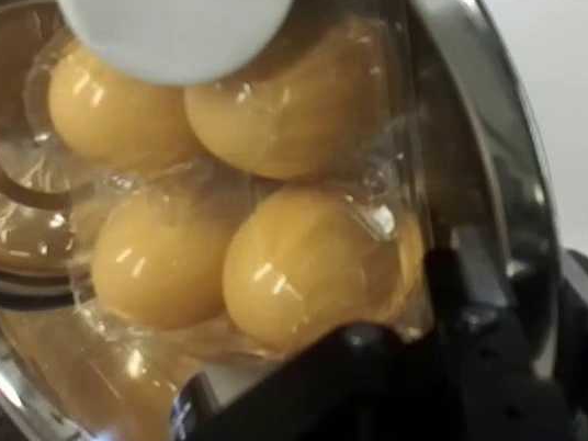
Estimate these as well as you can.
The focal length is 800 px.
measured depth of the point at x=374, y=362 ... 0.115 meters
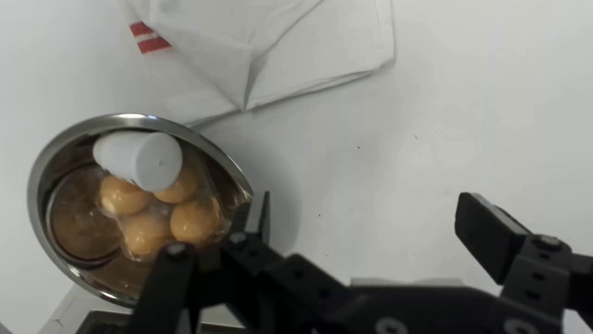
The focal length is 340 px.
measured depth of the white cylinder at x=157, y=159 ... 0.261 meters
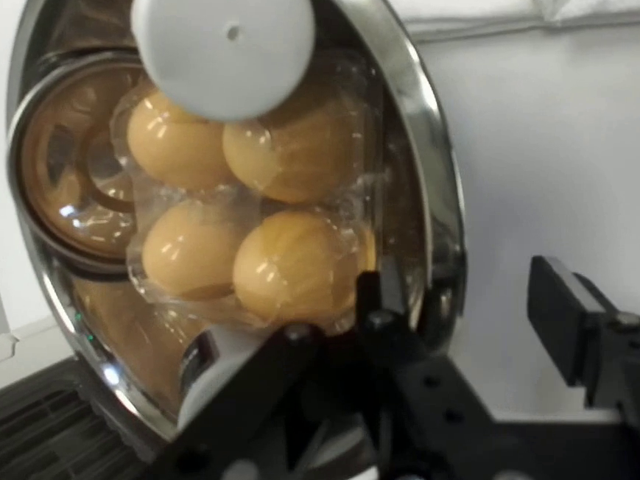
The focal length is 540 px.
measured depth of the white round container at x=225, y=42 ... 0.141 meters
